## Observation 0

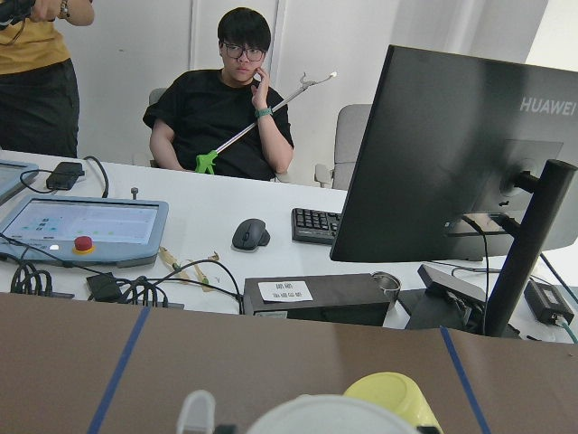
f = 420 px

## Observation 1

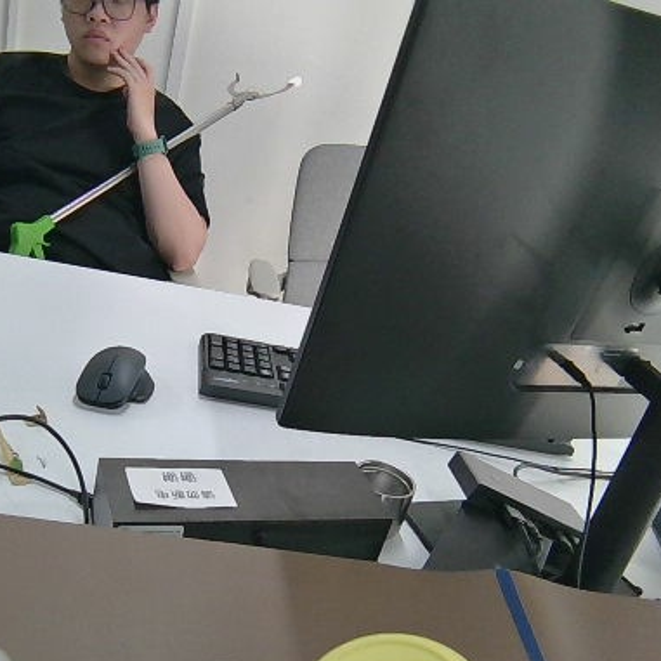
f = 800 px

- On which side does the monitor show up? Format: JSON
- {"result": "right"}
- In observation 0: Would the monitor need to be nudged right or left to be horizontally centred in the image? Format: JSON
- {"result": "left"}
